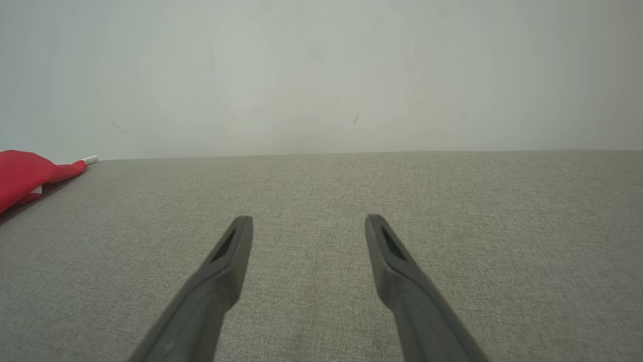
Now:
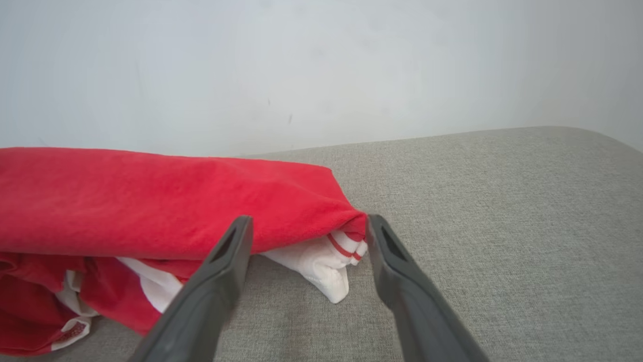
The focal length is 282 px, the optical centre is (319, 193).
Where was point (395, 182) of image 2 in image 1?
[485, 202]
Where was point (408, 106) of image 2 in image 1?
[486, 115]
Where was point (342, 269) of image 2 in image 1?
hidden
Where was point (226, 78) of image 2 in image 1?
[294, 74]
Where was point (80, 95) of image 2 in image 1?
[153, 82]
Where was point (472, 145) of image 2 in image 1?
[570, 166]
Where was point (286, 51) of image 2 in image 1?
[359, 48]
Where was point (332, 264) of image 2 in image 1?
hidden
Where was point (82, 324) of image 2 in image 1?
hidden
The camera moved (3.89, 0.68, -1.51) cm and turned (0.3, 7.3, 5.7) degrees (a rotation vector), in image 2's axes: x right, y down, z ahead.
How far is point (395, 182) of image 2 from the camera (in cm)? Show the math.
Match in image 1: (485, 202)
Lens distortion: small
With the camera's turn undone = (485, 202) rotated by (-0.3, -7.3, -5.7) degrees = (440, 189)
Parallax in x = 440 − 395 = 45 px
Pixels from centre = 440 − 319 = 121 px
Depth = (focal length × move right − pixels from centre × move ahead) / parallax = (282 × 3.89 − 121 × (-1.51)) / 45 = (1096.98 − (-182.71)) / 45 = 1279.69 / 45 = 28.4 cm
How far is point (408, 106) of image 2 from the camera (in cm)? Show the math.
Match in image 1: (486, 115)
Lens distortion: small
With the camera's turn undone = (486, 115) rotated by (-0.3, -7.3, -5.7) degrees = (433, 108)
Parallax in x = 433 − 408 = 25 px
Pixels from centre = 433 − 319 = 114 px
Depth = (focal length × move right − pixels from centre × move ahead) / parallax = (282 × 3.89 − 114 × (-1.51)) / 25 = (1096.98 − (-172.14)) / 25 = 1269.12 / 25 = 50.8 cm
